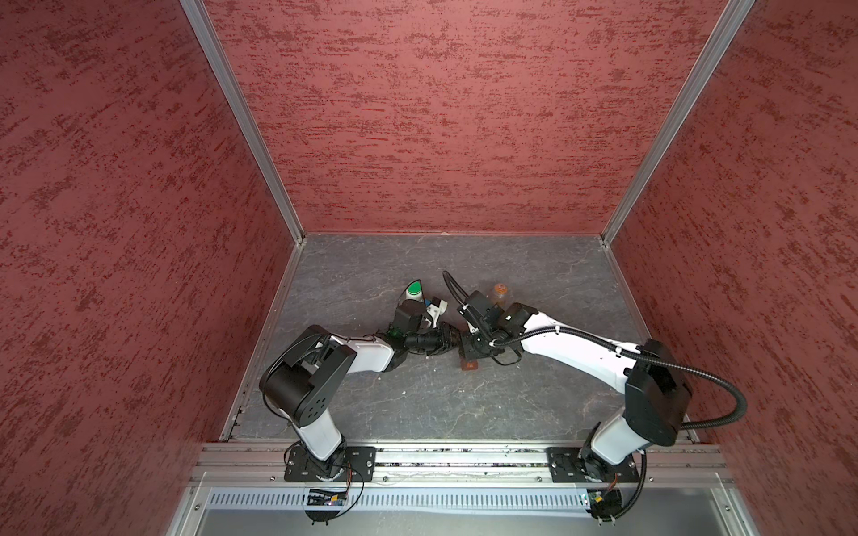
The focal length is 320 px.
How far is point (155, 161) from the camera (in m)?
0.642
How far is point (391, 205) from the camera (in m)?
1.166
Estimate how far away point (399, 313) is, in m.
0.730
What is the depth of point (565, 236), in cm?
124.5
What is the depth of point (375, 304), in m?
1.049
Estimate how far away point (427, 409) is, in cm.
84.3
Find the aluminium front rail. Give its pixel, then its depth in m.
(217, 465), 0.780 m
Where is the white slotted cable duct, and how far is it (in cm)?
(574, 498), 72.3 cm
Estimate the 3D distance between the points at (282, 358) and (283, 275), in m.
0.772
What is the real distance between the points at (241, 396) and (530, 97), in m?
1.145
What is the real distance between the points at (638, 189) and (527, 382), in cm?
74.3
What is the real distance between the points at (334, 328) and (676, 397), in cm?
84.2
